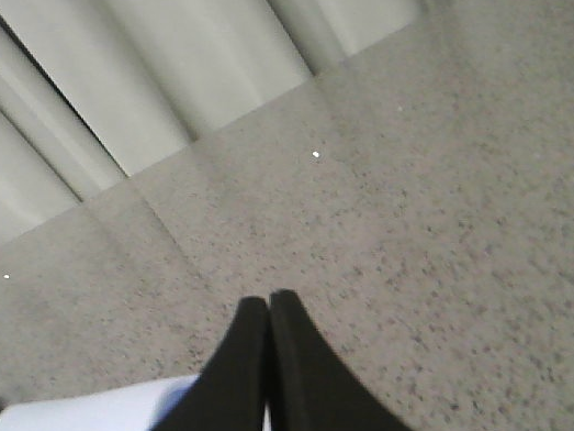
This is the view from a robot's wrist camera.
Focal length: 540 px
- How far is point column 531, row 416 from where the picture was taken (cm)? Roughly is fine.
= 18
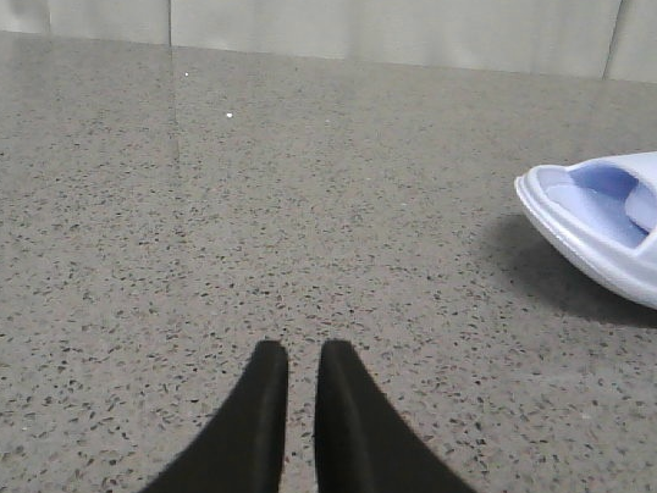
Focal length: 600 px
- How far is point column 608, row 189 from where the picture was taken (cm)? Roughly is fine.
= 29
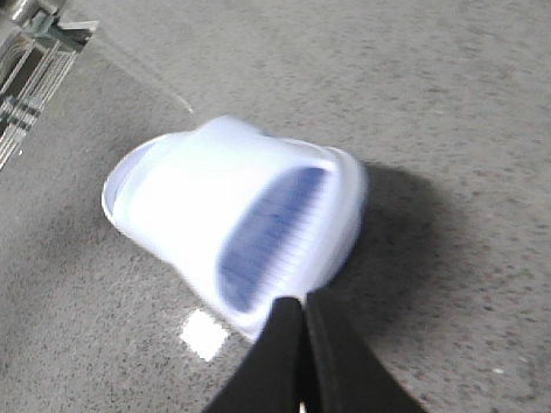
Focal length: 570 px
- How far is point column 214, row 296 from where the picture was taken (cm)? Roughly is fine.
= 26
